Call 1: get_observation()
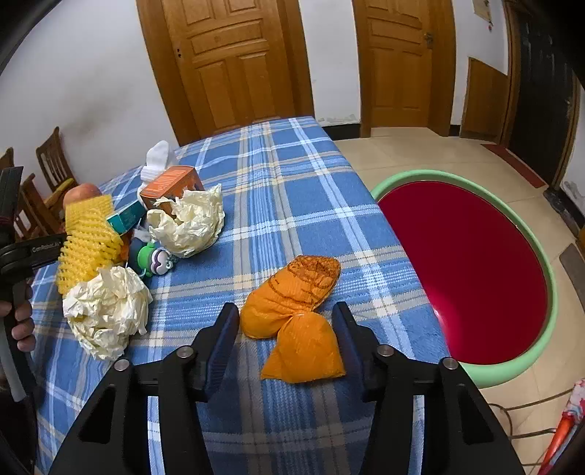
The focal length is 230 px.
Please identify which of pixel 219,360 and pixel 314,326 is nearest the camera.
pixel 219,360
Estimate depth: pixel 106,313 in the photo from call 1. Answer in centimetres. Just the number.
10.5
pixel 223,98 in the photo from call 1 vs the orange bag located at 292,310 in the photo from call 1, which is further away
pixel 223,98 in the photo from call 1
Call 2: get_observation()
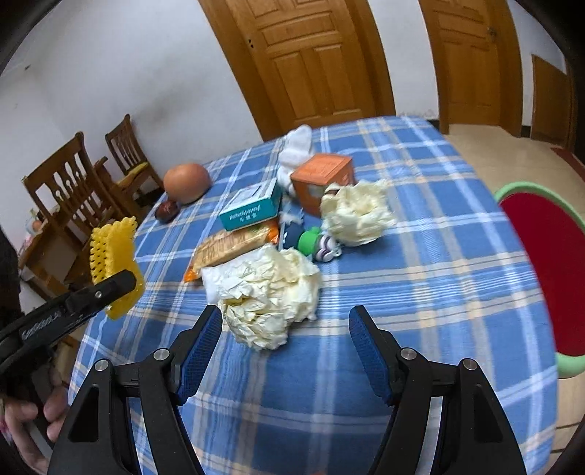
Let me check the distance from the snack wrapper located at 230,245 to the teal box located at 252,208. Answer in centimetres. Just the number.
4.0
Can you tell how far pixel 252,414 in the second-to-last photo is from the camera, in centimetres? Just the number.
9.3
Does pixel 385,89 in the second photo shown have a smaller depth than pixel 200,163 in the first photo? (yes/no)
no
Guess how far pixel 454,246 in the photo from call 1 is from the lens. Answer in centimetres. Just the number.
27.2
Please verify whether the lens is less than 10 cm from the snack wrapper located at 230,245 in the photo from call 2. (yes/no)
no
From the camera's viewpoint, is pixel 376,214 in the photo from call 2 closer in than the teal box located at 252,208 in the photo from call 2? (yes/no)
yes
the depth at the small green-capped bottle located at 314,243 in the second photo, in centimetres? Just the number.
17.4
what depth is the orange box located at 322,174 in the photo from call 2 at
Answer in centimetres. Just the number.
18.5
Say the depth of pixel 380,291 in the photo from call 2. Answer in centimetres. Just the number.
14.8
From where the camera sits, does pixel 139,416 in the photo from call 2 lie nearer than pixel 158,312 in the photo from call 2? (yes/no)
yes
